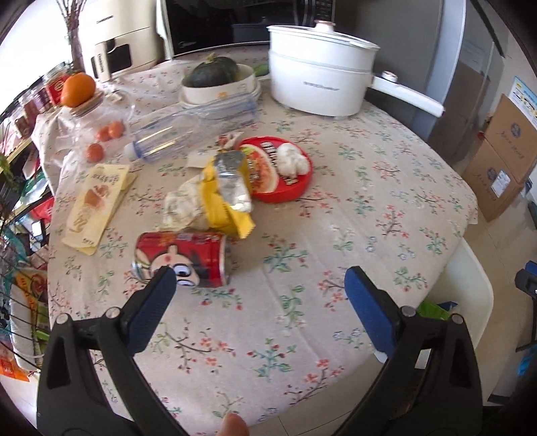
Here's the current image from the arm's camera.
Check whether the width of the white tissue located at x=289, y=168 is under 0.06 meters.
a: No b: Yes
=> b
Which of the red can located at x=188, y=258 or the white electric pot located at x=319, y=84 is the shorter distance from the camera?
a: the white electric pot b: the red can
=> b
So how far away from us is the green squash located at x=215, y=77 in this picture?
a: 0.515 meters b: 0.317 meters c: 0.195 meters d: 0.837 meters
=> b
